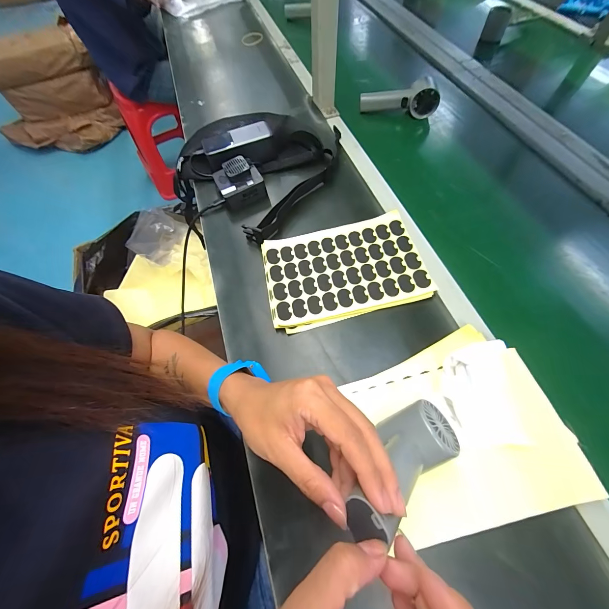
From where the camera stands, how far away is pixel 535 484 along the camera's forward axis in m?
0.267

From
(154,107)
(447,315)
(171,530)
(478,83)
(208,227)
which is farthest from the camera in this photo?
(154,107)

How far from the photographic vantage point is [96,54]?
3.618 ft

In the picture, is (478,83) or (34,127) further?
(34,127)

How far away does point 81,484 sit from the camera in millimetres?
160

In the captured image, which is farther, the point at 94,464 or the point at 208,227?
the point at 208,227

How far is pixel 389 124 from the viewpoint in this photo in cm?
63.2

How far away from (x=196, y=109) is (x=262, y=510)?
33.11 inches

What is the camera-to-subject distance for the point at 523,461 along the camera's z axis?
0.898ft

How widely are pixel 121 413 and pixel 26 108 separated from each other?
2687 mm

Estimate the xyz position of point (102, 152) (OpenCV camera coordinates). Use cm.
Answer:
(-138.9, -104.7, 190.3)

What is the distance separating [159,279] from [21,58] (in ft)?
6.685

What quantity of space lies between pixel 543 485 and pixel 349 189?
47.0cm

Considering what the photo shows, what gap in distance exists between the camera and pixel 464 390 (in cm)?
30.2

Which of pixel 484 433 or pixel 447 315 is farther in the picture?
pixel 447 315

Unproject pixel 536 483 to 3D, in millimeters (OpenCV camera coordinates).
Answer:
(224, 173, 267)

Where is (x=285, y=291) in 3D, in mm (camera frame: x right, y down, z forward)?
(-28, -19, 404)

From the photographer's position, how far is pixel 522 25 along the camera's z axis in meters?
0.731

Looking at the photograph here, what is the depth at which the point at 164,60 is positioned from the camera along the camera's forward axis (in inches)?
44.39

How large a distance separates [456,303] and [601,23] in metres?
0.950

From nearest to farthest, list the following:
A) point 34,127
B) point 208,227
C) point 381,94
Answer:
point 208,227, point 381,94, point 34,127

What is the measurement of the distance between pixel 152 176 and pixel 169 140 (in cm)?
37.7

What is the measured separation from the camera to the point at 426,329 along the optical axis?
1.208 feet
